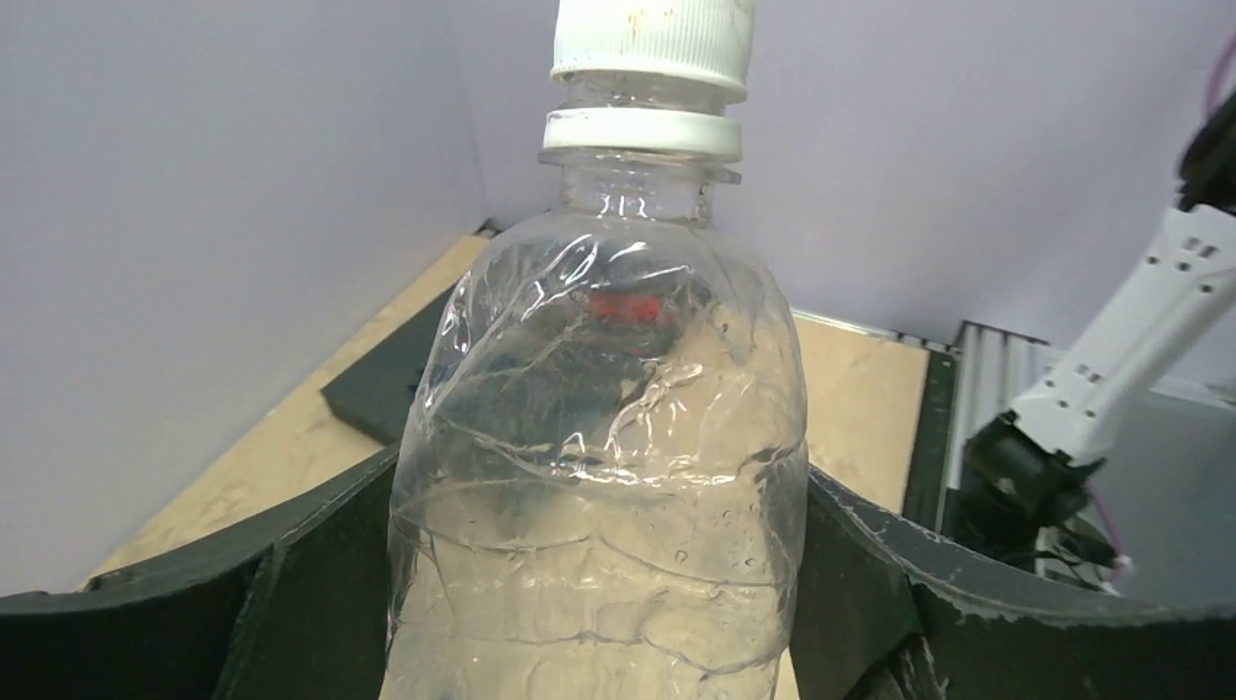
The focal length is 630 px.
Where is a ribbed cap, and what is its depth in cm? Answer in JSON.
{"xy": [666, 37], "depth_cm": 8.7}
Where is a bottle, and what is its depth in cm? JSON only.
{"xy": [598, 499], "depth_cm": 9.8}
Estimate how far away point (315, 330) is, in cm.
78.3
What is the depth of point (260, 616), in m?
0.080
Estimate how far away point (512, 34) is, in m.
0.823
